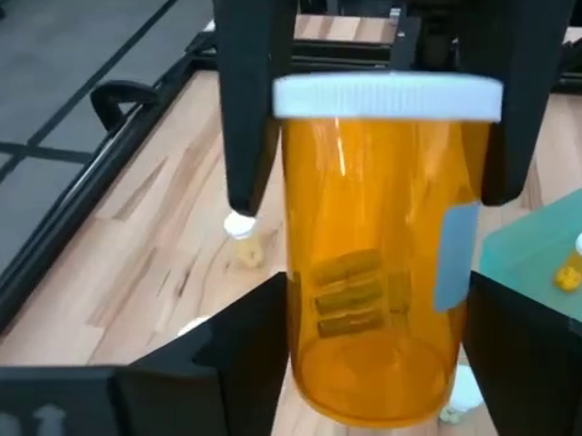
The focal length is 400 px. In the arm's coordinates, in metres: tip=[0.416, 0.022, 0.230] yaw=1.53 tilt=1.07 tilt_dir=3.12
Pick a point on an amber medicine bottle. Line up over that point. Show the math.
Amber medicine bottle: at (374, 264)
Going straight down, the gripper lands at: (371, 287)
Gap right in the picture: about -0.001 m
Gap up in the picture: about -0.015 m (measured in the arm's xy plane; from this camera angle, the point appears above the landing spot)
Picture right, in the arm's axes = (cos(yaw), sin(yaw)) = (cos(1.53), sin(1.53)) = (0.041, 0.999)
Picture up, in the arm's axes = (-sin(yaw), cos(yaw)) = (-0.999, 0.041)
Move = gap right * picture right + gap up * picture up = -0.001 * (0.041, 0.999) + (-0.015) * (-0.999, 0.041) = (0.015, -0.002) m
New position = tip + move = (0.416, 0.022) + (0.015, -0.002) = (0.431, 0.020) m
Distance to move = sqrt(0.015^2 + (-0.002)^2) = 0.015 m
Lined up already (within 0.02 m)? 0.015 < 0.02, so yes
